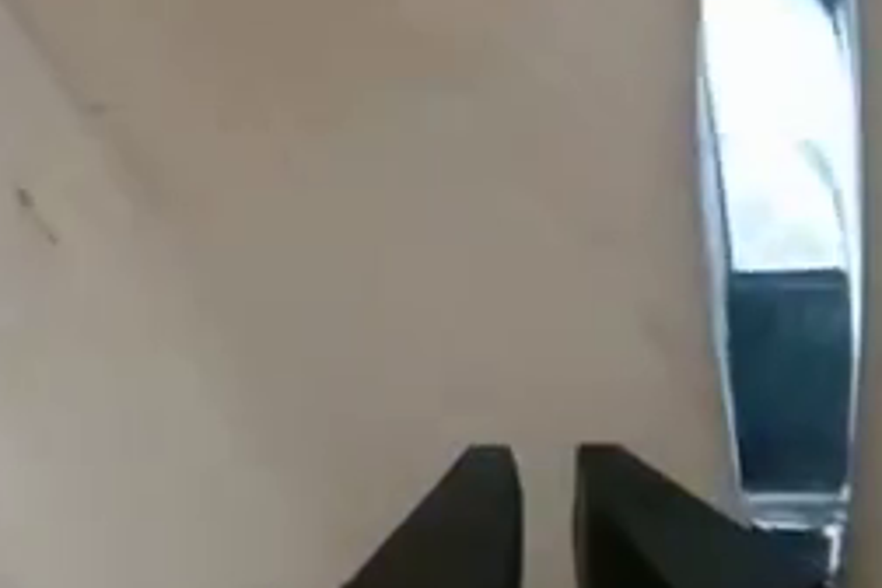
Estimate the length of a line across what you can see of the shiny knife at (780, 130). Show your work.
Actual span ≈ 1.9 cm
Endpoints: (698, 133), (859, 129)
Apparent span = √((859 - 698)² + (133 - 129)²) = 161 px
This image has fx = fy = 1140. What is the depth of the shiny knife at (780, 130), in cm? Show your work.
Depth = focal length × actual span / apparent span = 1140 × 1.9 / 161 = 13.5 cm
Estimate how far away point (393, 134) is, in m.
0.153
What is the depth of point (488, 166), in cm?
14.8
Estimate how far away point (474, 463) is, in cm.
9.9
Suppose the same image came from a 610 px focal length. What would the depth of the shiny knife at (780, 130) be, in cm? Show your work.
Depth = focal length × actual span / apparent span = 610 × 1.9 / 161 = 7.2 cm
